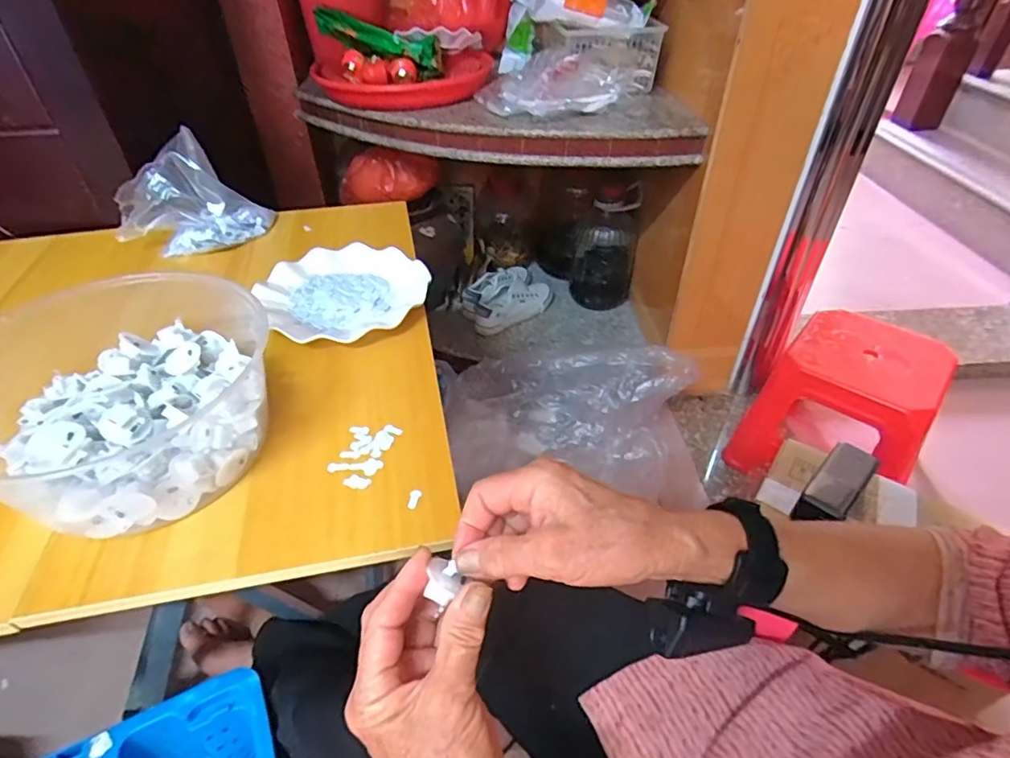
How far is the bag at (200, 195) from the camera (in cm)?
71.4
